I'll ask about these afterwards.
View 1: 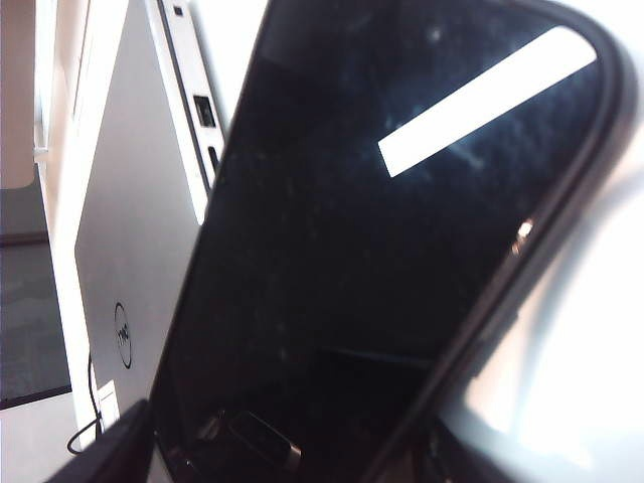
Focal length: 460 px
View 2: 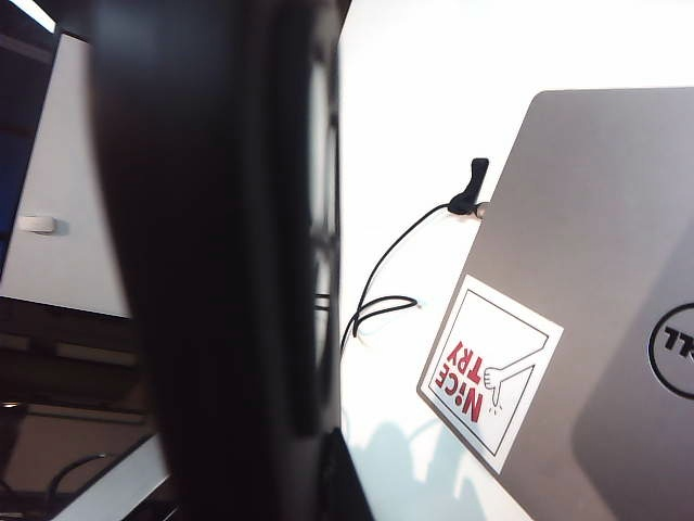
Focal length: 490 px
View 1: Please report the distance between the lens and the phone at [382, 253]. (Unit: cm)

about 8.7 cm

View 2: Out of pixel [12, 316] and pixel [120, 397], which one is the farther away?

pixel [120, 397]

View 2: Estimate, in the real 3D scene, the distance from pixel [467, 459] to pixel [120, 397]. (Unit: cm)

about 366.8 cm

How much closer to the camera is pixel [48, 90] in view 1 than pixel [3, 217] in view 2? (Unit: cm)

178.1 cm

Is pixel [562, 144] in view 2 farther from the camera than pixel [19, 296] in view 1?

no

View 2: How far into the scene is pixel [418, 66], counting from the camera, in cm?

about 53.5 cm

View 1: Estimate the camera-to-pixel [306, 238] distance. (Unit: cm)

about 10.3 cm

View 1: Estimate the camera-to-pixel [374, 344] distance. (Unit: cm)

about 8.9 cm

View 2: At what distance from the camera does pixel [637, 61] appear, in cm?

about 29.2 cm

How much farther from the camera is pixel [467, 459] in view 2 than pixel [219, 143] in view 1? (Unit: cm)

16.2 cm

